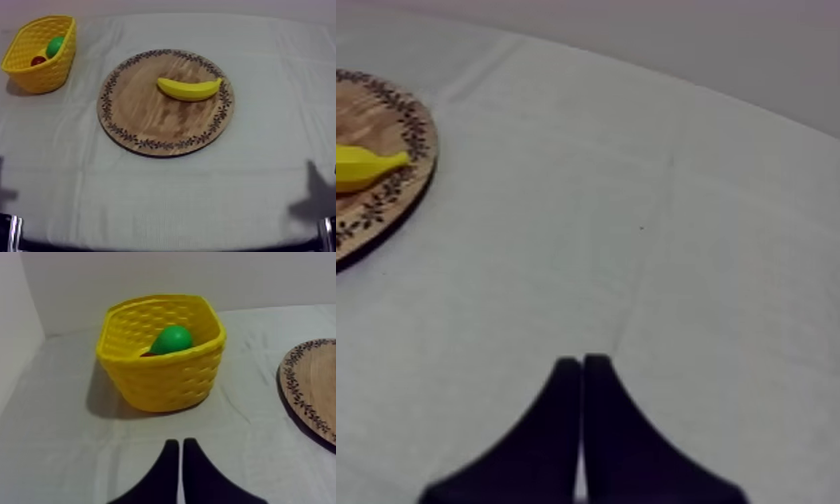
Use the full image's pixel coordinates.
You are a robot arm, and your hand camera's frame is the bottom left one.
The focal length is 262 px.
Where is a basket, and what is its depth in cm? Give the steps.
Pixel: (164, 376)
Edges: (95, 353), (222, 353)
Size in the image = 222 - 95 = 127 px
Real size ≈ 16.9 cm
Distance = focal length * real size / size in the image = 262 * 16.9 / 127 = 34.9 cm
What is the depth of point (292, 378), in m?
0.397
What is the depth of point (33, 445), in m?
0.359
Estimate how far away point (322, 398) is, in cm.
35.6
